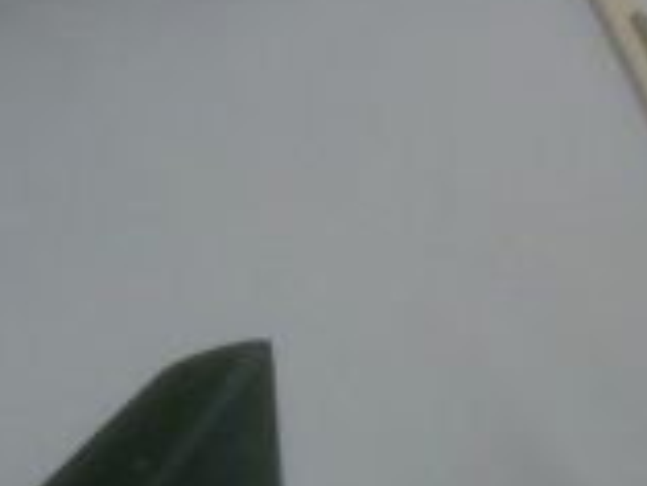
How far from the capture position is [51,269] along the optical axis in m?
0.250

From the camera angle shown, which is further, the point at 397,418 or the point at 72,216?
the point at 72,216

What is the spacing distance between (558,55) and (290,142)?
8.8 centimetres

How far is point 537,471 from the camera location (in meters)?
0.190

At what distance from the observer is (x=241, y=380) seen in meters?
0.091

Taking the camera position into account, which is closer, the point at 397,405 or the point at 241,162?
the point at 397,405

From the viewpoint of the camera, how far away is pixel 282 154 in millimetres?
267

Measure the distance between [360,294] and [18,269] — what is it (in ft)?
0.294

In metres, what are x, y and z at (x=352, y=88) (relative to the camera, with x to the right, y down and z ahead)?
(0.010, -0.047, 0.282)

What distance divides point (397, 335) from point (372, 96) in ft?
0.290

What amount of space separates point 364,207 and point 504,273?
0.145 ft

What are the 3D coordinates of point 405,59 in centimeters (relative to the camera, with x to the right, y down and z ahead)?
(2.7, -5.7, 28.7)

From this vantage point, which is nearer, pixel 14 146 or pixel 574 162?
pixel 574 162

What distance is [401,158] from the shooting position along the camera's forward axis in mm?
259

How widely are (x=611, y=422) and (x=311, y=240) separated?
0.093 metres

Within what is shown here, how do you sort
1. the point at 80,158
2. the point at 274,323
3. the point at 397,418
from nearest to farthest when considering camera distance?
the point at 397,418, the point at 274,323, the point at 80,158

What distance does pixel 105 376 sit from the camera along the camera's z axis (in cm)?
22.5

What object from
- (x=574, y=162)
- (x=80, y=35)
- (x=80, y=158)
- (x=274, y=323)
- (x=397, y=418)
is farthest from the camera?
(x=80, y=35)

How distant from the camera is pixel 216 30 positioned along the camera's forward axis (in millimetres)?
308

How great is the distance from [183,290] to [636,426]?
11.8 centimetres

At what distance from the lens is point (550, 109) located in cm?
26.5

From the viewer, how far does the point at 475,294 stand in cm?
22.4

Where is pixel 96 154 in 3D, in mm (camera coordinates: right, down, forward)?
(-62, -24, 277)
